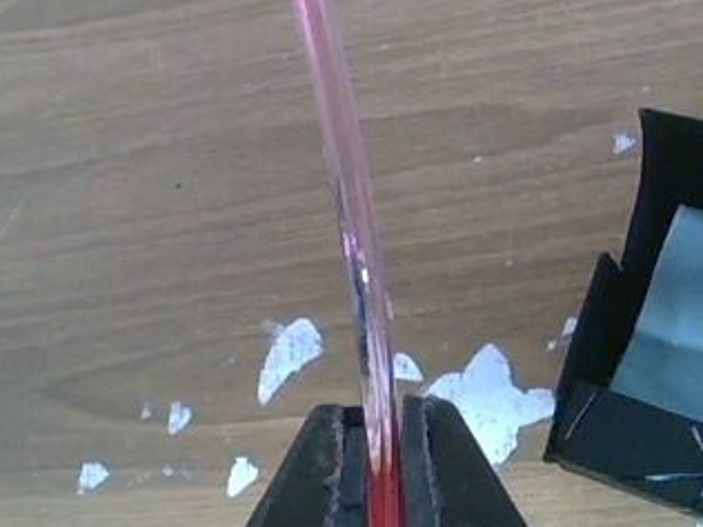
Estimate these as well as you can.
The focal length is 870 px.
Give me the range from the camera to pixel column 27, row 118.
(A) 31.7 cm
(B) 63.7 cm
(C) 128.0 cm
A
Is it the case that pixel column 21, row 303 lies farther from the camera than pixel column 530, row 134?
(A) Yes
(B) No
A
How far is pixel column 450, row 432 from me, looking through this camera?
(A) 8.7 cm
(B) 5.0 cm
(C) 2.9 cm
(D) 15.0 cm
A
